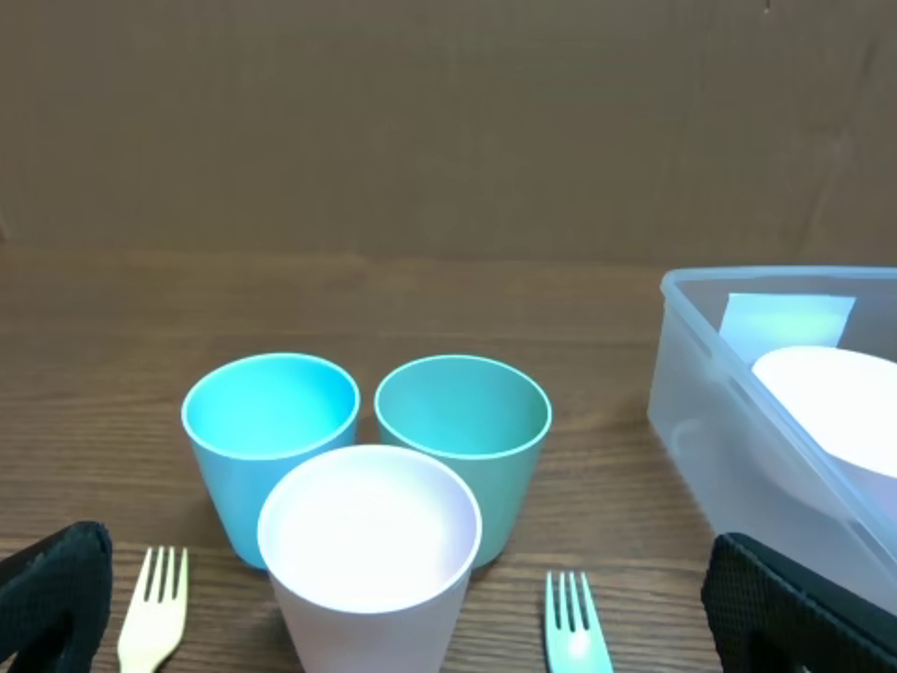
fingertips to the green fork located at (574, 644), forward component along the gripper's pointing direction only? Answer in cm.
It's 10.3 cm.
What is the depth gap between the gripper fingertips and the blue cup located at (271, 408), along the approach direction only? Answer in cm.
18.5 cm along the approach axis.
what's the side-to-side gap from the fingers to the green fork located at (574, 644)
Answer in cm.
My estimate is 6.9 cm right.
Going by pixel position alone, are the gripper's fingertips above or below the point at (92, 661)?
In the photo, the gripper's fingertips are above the point at (92, 661).
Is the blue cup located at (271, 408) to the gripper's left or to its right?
Should be left.
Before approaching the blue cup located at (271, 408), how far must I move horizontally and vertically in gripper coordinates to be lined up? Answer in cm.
The gripper should go 7.0 cm left and 9.2 cm down.
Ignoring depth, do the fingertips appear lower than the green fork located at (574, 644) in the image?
No.
